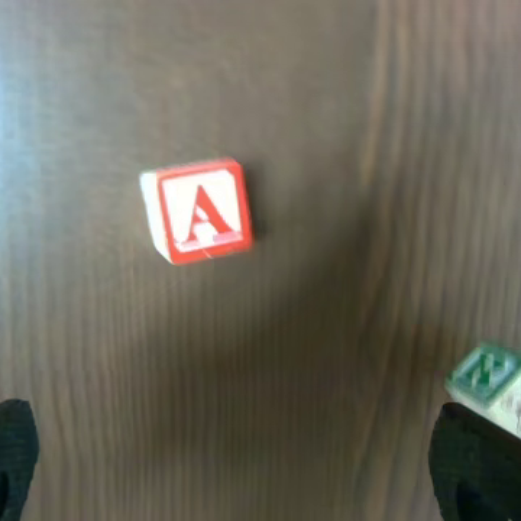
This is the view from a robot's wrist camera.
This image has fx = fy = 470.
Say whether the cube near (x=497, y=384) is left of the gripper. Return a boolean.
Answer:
false
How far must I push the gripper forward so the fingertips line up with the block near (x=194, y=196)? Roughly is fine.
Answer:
about 8 cm
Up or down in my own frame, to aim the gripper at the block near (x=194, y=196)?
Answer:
up
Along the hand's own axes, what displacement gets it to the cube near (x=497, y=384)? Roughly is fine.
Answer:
right 13 cm, down 8 cm, forward 10 cm
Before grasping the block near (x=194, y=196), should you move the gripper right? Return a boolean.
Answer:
false
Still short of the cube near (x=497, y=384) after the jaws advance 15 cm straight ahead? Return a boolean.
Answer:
false
